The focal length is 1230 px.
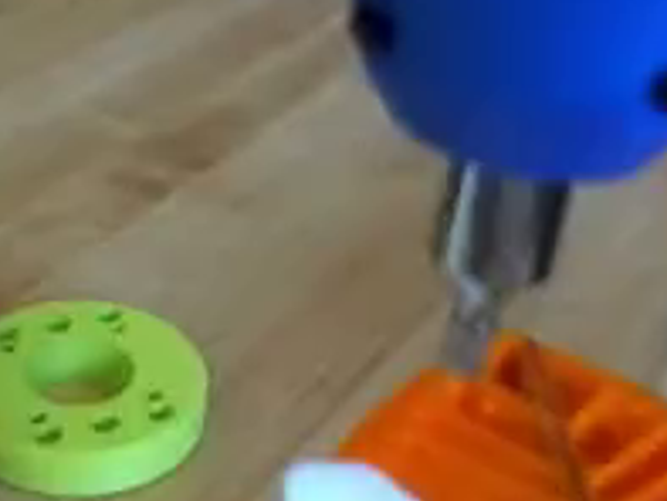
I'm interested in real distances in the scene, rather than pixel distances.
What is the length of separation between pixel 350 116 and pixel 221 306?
187 millimetres

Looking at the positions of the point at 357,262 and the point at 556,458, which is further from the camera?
the point at 357,262

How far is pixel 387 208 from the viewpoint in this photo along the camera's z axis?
22.67 inches

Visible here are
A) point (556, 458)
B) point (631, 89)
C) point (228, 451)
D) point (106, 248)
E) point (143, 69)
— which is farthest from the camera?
point (143, 69)

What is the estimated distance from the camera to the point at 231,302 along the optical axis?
1.635 ft

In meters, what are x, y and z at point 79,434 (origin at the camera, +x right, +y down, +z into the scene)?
(-0.082, 0.060, 0.389)

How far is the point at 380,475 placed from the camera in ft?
0.455

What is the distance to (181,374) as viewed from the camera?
420 mm

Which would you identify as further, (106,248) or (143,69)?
(143,69)

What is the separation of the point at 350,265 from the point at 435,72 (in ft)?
1.433

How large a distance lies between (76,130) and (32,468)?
25.9 cm

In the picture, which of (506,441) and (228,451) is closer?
(506,441)

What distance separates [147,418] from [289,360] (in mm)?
84

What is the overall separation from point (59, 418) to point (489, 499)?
0.920ft

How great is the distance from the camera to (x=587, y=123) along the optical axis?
0.306 ft

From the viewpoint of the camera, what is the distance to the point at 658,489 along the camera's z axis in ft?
0.458

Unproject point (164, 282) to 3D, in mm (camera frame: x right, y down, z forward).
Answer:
(-70, 13, 504)

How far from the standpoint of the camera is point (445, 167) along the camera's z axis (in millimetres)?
614

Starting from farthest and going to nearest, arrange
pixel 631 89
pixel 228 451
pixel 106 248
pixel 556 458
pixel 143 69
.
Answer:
pixel 143 69 → pixel 106 248 → pixel 228 451 → pixel 556 458 → pixel 631 89

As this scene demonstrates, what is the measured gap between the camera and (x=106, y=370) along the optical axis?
1.405ft

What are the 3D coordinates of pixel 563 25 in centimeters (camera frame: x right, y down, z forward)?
(1.5, -1.5, 8.7)

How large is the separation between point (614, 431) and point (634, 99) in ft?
0.222

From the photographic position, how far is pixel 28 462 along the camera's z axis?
0.384 meters
